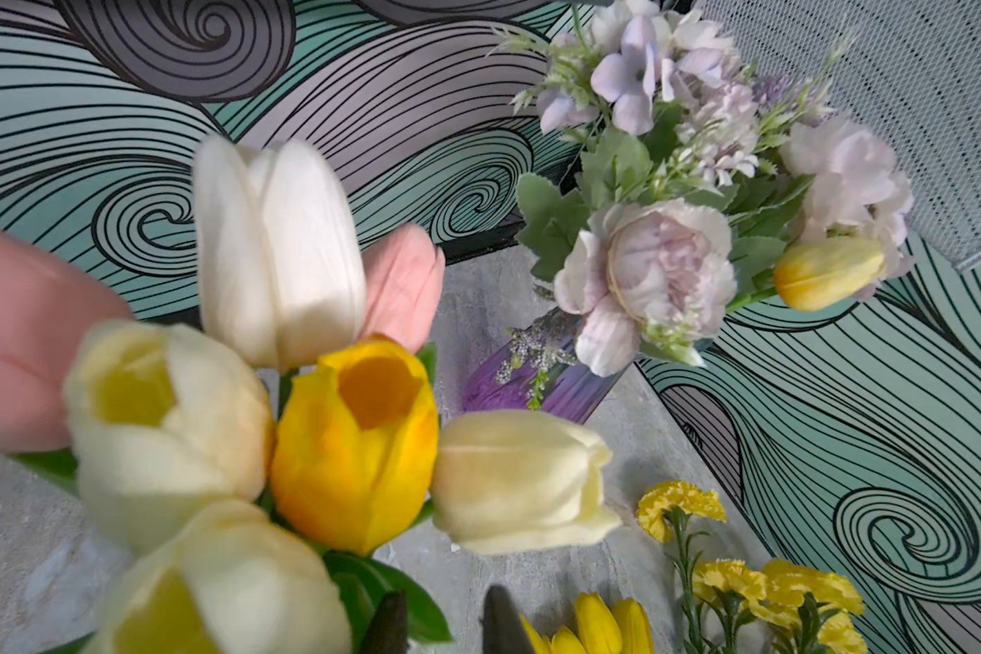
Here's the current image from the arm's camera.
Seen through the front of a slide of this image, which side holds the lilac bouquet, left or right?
Right.
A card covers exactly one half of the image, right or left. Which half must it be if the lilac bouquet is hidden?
Right.
